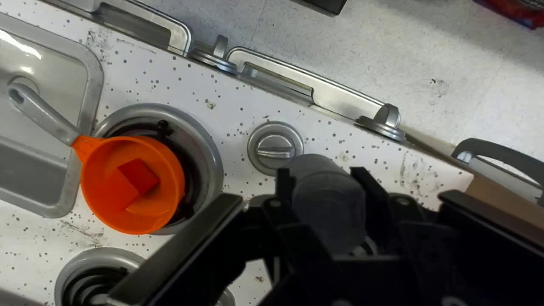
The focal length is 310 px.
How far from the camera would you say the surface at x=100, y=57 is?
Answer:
29.3 centimeters.
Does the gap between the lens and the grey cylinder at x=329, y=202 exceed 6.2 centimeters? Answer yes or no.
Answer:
Yes.
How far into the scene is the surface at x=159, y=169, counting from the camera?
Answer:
29.0 centimeters.
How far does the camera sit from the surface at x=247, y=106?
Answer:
29.4 centimeters.
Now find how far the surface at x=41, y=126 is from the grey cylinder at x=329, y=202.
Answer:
24.2 centimeters.
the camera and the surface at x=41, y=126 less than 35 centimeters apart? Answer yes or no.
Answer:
Yes.
